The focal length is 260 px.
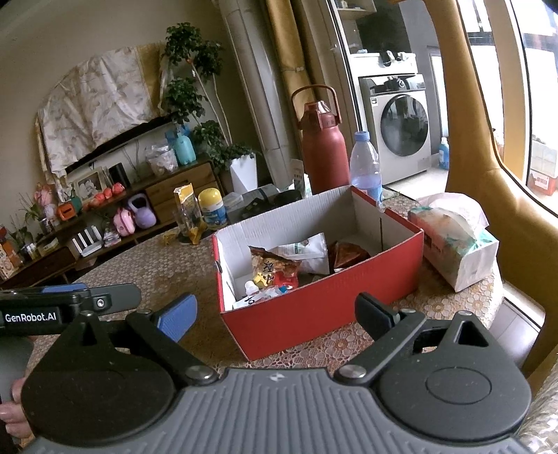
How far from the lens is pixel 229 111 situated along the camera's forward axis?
173.0 cm

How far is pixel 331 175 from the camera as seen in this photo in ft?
1.815

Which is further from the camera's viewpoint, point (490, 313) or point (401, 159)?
point (401, 159)

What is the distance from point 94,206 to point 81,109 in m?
0.768

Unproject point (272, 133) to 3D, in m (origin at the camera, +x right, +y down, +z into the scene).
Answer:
(-0.029, -0.677, 1.696)

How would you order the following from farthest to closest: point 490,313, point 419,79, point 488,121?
1. point 419,79
2. point 488,121
3. point 490,313

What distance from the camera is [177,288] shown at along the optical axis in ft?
1.708

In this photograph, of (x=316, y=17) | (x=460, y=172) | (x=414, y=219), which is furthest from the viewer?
(x=316, y=17)

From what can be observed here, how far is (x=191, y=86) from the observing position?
1.534m

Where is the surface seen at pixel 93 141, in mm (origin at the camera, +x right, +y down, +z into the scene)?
(-1372, -687, 1516)

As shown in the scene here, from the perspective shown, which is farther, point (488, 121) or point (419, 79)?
point (419, 79)

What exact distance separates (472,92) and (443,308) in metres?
0.593

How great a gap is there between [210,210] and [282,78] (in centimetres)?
129.4

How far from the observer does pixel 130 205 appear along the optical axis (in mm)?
1697

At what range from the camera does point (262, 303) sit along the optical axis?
0.274 m

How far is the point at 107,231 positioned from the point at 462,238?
212.9cm

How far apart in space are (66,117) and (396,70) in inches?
98.78

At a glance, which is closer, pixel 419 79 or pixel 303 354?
pixel 303 354

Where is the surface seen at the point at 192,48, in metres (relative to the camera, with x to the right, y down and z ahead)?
(-0.572, -1.257, 1.389)

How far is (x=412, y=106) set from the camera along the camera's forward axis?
62.25 inches

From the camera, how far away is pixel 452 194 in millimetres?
328

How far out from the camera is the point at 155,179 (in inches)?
65.28

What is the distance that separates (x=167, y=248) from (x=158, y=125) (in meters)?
1.423
